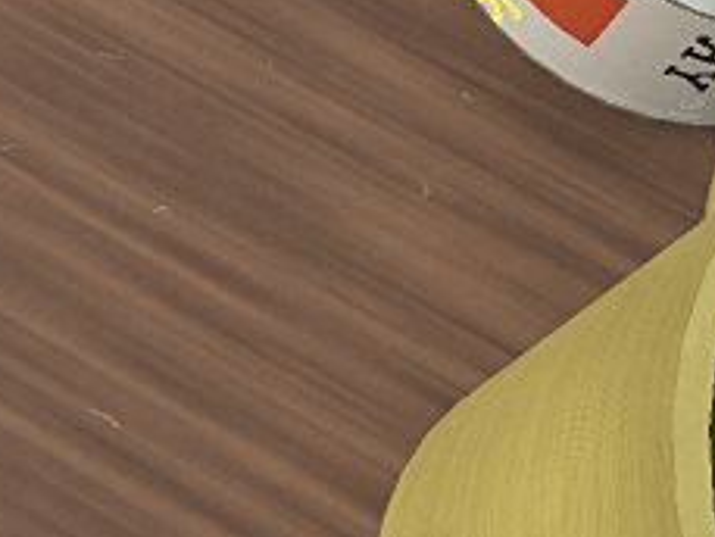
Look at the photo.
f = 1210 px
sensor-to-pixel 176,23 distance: 7.9 in
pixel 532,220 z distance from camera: 8.0 in
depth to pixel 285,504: 6.9 in
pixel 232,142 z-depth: 7.7 in
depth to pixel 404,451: 7.2 in
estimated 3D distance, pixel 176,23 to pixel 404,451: 3.1 in
